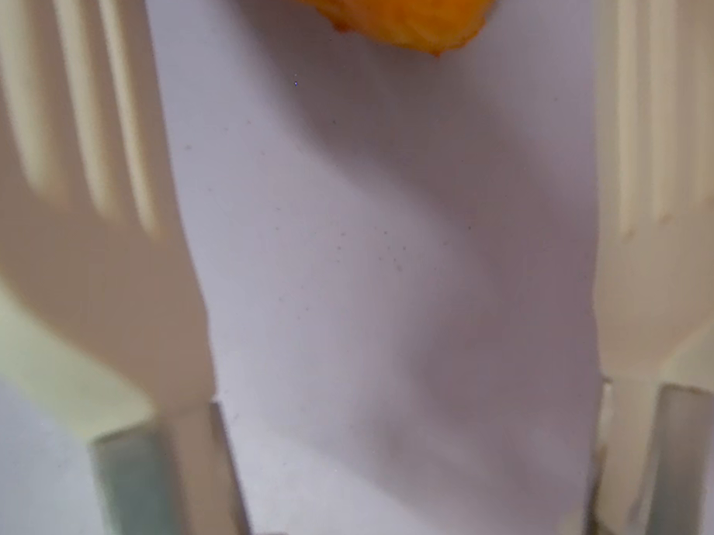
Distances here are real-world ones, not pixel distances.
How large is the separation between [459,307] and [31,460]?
9.5 centimetres

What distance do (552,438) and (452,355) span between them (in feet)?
0.101

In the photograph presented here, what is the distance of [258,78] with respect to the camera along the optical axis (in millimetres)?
104

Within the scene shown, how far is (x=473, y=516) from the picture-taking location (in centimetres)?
11.7

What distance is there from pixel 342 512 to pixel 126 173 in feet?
0.279

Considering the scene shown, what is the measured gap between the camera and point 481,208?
0.106m

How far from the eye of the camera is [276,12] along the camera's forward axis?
10.2 centimetres

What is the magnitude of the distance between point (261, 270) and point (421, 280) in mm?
32

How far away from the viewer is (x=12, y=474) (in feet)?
0.391

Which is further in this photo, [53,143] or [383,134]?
[383,134]

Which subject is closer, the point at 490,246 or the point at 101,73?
the point at 101,73

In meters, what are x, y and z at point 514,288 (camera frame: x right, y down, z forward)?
(0.034, 0.004, 0.108)

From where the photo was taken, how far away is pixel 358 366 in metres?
0.112

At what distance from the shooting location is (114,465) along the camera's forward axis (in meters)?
0.057

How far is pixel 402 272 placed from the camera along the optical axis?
0.109 m

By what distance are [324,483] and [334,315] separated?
1.44 inches

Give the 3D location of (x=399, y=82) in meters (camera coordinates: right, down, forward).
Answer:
(0.009, -0.033, 0.103)

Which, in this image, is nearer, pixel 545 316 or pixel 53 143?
pixel 53 143

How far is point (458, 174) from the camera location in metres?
0.105

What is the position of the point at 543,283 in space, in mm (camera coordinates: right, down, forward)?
(41, 3, 108)
